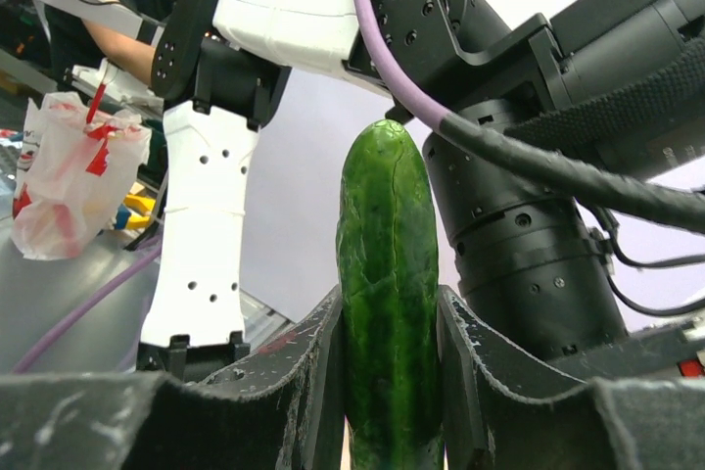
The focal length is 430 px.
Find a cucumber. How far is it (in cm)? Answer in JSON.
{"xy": [385, 237], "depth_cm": 10.5}
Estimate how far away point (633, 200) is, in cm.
10.4
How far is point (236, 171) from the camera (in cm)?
35.4
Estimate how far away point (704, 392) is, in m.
0.033
